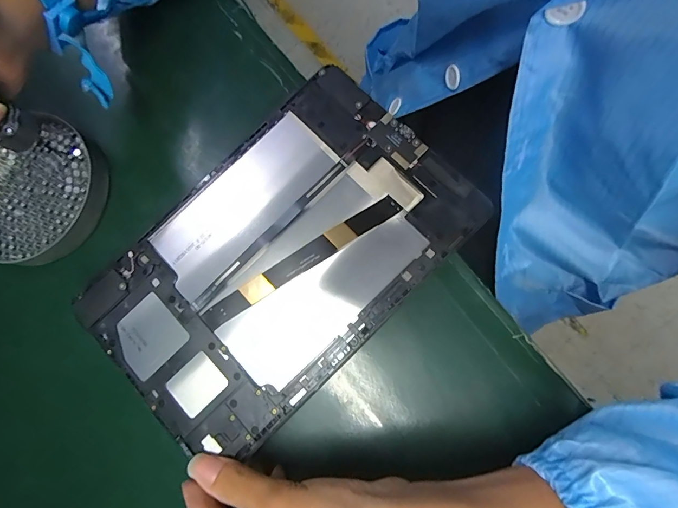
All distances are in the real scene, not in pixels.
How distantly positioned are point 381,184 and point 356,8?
1211 mm

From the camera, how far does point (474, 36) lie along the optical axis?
0.299 m

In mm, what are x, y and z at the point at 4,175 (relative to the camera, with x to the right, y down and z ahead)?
(-257, -60, 283)

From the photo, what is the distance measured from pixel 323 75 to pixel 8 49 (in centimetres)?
18.1

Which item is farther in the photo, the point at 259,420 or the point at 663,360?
the point at 663,360

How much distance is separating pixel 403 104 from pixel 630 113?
9.10 inches

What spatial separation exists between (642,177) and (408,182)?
141 mm

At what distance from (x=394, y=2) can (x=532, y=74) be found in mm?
1222

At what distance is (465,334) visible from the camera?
0.849ft

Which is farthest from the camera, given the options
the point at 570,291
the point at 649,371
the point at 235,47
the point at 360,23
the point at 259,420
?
the point at 360,23

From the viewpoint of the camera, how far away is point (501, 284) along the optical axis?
39.0 centimetres

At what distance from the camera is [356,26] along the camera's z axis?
48.91 inches

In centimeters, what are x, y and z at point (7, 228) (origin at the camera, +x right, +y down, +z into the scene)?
(-24.8, -1.9, 27.5)

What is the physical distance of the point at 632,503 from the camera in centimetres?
17.6

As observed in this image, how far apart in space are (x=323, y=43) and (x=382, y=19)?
23.1 centimetres

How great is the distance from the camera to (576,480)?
18.6cm

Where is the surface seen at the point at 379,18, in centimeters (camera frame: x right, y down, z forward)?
(13.2, -77.8, 126.4)

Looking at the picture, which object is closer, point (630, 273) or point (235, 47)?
point (235, 47)

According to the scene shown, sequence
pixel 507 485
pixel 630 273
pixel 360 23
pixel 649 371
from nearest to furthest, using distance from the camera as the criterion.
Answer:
pixel 507 485, pixel 630 273, pixel 649 371, pixel 360 23

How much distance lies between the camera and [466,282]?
0.263 metres

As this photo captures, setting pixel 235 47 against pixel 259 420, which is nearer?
pixel 259 420

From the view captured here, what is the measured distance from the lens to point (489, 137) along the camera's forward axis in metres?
0.628

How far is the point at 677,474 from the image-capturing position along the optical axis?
0.172 m
